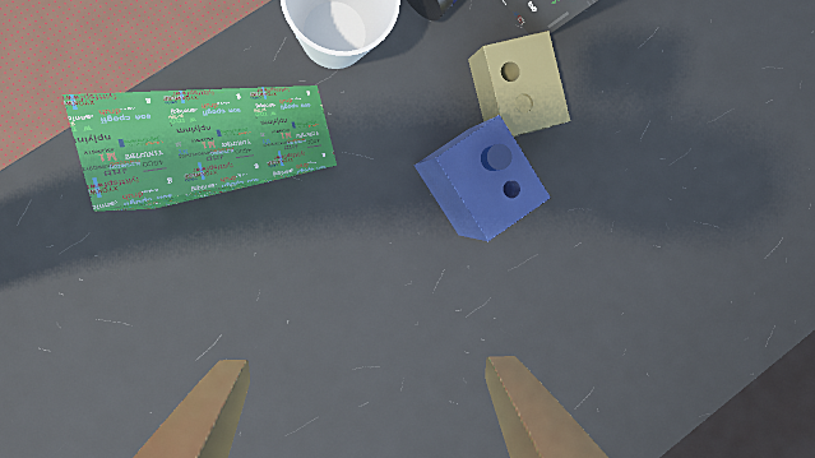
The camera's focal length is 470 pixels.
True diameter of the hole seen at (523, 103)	16 mm
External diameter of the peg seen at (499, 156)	19 mm
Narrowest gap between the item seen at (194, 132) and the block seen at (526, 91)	137 mm
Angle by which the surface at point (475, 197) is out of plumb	90°
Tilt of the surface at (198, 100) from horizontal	36°
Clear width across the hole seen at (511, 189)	14 mm
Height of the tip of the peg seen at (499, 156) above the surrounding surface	13 mm
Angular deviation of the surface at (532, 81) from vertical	90°
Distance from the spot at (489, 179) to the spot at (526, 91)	94 mm
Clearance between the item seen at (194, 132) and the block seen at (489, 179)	68 mm
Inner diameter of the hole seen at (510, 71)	17 mm
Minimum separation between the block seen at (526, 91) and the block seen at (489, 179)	10 mm
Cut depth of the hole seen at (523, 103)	4 mm
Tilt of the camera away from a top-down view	13°
